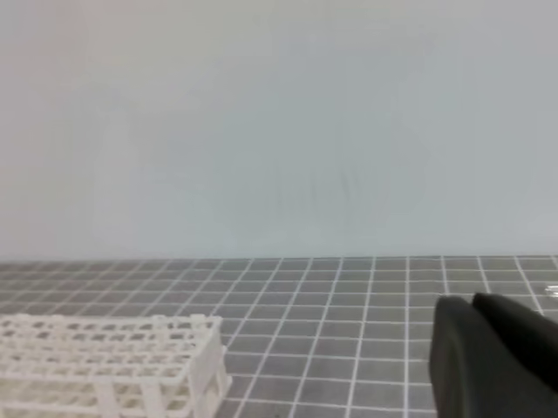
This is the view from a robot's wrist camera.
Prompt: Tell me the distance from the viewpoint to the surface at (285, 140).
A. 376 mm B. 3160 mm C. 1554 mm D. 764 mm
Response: D

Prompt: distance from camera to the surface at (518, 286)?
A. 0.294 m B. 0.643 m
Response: B

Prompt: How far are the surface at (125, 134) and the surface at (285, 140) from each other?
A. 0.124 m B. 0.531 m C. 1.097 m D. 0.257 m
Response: D

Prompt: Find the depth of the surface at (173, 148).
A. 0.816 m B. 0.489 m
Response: A

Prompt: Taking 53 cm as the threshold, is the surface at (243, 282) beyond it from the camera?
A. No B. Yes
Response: B

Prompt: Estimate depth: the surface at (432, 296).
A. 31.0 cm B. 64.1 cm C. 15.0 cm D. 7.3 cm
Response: B

